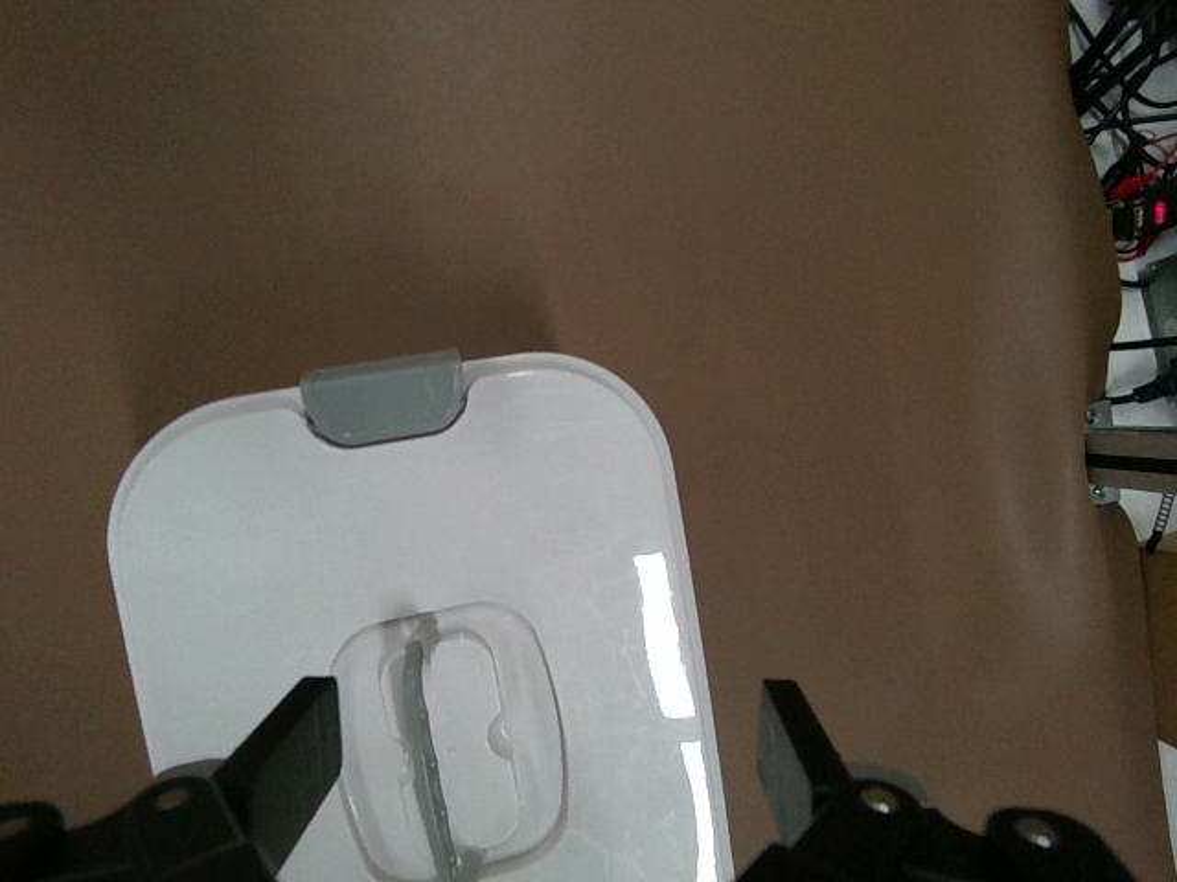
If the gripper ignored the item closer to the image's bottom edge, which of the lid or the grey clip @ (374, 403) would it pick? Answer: the grey clip
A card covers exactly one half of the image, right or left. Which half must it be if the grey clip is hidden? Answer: left
